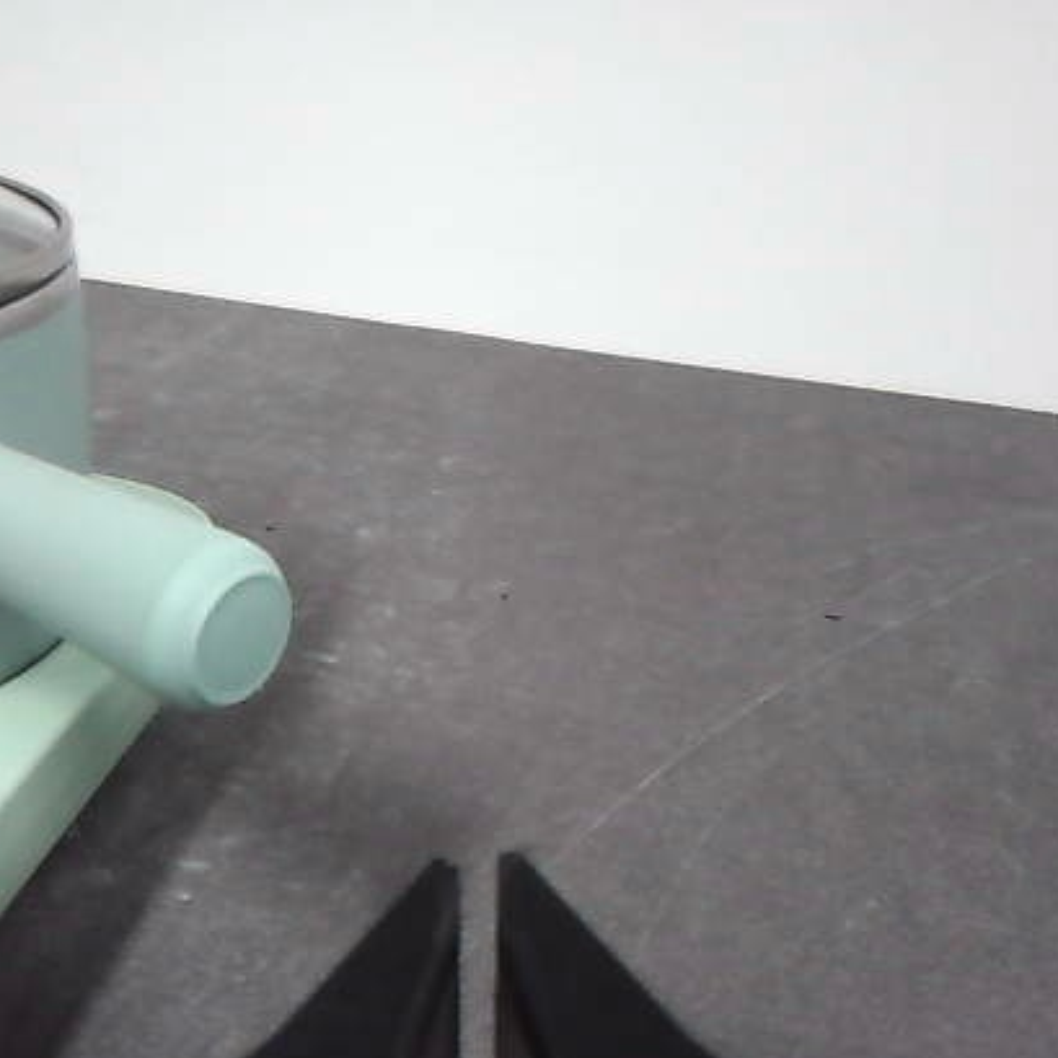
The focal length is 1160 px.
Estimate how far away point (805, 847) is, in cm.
33.6
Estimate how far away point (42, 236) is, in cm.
27.9
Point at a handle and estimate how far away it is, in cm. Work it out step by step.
Location: (117, 567)
Edges: (46, 623), (127, 485)
Apparent span = √((127 − 46)² + (623 − 485)²) = 160 px
True span ≈ 2.9 cm
Depth = focal length × true span / apparent span = 1160 × 2.9 / 160 = 21.0 cm
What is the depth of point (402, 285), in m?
0.72
